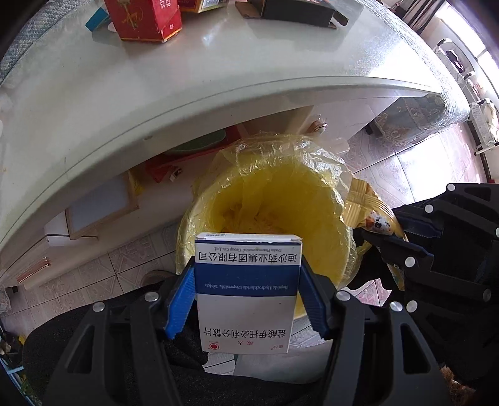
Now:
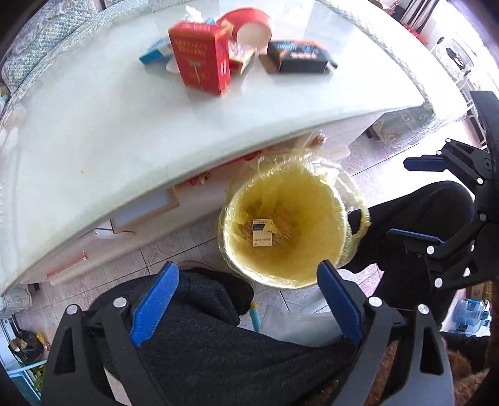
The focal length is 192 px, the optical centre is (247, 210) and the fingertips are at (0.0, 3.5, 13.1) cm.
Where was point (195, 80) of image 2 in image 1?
[129, 25]
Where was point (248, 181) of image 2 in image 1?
[223, 177]
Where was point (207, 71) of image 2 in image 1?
[140, 8]
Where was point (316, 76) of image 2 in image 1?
[316, 29]
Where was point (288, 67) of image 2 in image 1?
[275, 9]
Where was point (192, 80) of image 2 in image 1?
[126, 27]
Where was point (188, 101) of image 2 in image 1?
[125, 58]
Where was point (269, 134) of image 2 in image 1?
[240, 94]
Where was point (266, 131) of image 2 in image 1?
[236, 89]
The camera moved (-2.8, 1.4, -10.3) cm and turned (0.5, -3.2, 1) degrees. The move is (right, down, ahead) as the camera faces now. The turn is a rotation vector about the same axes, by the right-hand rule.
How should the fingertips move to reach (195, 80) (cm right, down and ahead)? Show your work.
Match in image 1: (129, 25)
Lens distortion: too large to triangulate
Estimated depth ≈ 18.5 cm
Right of the camera ≈ -6.1 cm
Down from the camera ≈ -15.7 cm
From the fingertips = (right, down, depth) - fingertips = (-6.1, -15.7, 18.5) - (0.0, 3.5, 13.1) = (-6.1, -19.2, 5.4) cm
If I closed now, would that point be between the fingertips? no
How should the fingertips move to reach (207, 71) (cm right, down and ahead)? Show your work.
Match in image 1: (140, 8)
Lens distortion: too large to triangulate
Estimated depth ≈ 16.4 cm
Right of the camera ≈ -4.3 cm
Down from the camera ≈ -15.0 cm
From the fingertips = (right, down, depth) - fingertips = (-4.3, -15.0, 16.4) - (0.0, 3.5, 13.1) = (-4.3, -18.5, 3.3) cm
If I closed now, would that point be between the fingertips? no
